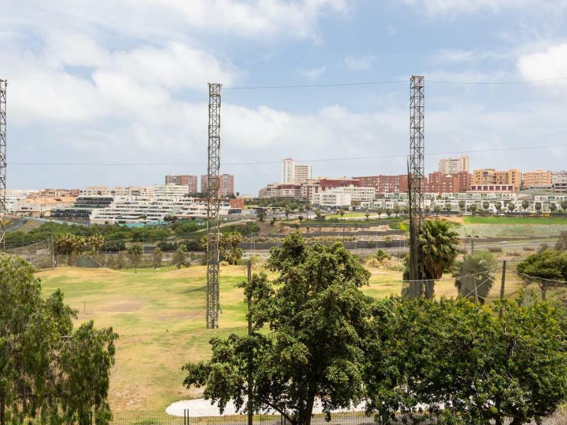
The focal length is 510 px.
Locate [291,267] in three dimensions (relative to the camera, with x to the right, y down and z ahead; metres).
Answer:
(0.21, 1.44, 13.50)

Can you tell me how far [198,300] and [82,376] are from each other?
81.1ft

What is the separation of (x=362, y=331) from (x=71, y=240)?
57931mm

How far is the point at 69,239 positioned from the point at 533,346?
6061 centimetres

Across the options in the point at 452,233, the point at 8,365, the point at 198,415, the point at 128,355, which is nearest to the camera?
the point at 8,365

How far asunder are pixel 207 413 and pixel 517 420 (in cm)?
897

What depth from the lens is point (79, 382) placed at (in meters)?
13.0

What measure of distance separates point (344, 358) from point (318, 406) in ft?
14.2

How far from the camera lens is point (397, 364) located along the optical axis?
13478 millimetres

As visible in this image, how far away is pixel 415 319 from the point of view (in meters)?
14.4

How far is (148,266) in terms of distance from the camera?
6550 centimetres

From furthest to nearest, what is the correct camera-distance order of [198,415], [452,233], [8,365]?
[452,233]
[198,415]
[8,365]

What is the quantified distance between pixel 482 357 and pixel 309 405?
14.8 ft

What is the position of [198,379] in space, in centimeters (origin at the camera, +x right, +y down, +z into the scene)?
(-217, 424, 1306)

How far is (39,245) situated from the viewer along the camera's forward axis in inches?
2373

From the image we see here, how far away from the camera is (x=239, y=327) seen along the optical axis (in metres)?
27.6

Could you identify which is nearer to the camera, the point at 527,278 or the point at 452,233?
the point at 527,278

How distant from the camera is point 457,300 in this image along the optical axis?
17134 mm

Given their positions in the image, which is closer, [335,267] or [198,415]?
[335,267]

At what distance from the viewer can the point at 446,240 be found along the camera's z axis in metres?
31.7

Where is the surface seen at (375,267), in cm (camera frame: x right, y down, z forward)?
(966, 578, 5447)

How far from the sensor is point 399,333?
46.5 ft

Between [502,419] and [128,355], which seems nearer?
[502,419]
